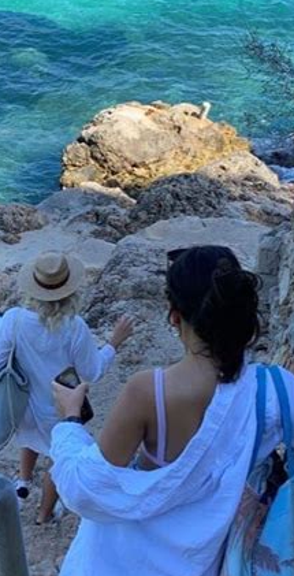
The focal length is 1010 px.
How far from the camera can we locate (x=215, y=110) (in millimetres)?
19373

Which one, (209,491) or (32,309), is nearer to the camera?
(209,491)

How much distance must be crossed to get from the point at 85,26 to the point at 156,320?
16032 millimetres

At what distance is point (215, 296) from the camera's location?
9.50 ft

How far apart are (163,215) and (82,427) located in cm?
951

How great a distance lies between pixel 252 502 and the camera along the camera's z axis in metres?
3.04

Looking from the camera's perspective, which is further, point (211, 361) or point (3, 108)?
point (3, 108)

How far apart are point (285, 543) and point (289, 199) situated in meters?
11.1

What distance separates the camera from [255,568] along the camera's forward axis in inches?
120

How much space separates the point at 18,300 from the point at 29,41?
43.9 ft

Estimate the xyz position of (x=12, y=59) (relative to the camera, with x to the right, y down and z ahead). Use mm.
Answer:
(-2870, -4891, 21380)

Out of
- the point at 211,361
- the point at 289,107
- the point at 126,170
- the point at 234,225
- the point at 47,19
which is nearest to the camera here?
the point at 211,361

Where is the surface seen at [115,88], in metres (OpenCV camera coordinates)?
(-0.64, -4.03, 20.24)

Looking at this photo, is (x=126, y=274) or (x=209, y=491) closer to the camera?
(x=209, y=491)

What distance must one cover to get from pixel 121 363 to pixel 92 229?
17.5 ft

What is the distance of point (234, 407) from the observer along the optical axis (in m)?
2.97

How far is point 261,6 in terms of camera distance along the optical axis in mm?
24361

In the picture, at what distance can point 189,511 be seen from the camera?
10.1 ft

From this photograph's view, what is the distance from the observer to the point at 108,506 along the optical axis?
3062mm

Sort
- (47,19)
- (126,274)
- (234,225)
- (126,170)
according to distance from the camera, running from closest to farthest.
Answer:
(126,274) < (234,225) < (126,170) < (47,19)

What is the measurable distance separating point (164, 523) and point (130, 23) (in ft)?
69.8

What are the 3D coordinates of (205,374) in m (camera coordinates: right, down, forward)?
(0.17, 0.25, 2.99)

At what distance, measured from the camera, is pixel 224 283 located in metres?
2.90
